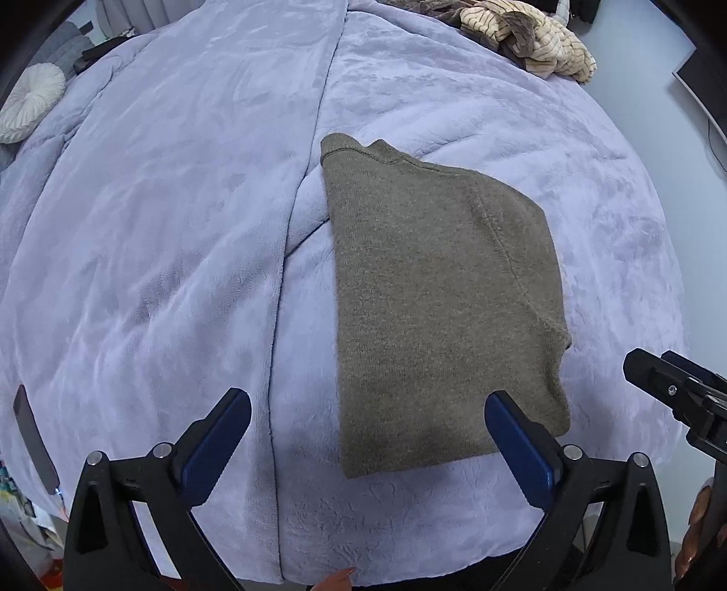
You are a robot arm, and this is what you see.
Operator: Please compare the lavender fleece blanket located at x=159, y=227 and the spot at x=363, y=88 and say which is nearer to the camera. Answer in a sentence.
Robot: The lavender fleece blanket located at x=159, y=227 is closer to the camera.
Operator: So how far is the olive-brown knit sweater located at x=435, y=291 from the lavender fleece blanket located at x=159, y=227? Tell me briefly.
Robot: Around 28.7 centimetres, point to point.
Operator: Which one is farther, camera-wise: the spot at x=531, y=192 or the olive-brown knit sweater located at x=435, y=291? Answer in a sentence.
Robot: That would be the spot at x=531, y=192.
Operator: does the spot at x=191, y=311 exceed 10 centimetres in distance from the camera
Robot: yep
